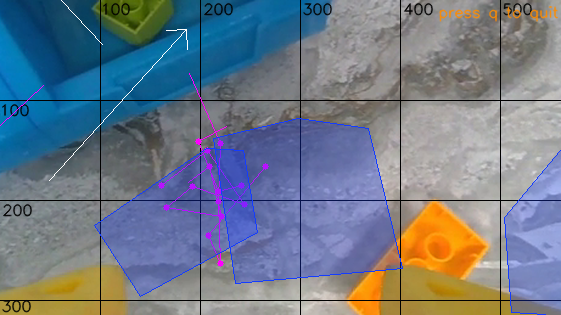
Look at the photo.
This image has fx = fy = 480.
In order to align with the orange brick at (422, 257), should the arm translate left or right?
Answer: Right.
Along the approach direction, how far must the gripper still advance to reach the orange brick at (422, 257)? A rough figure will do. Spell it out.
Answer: Ten centimetres.
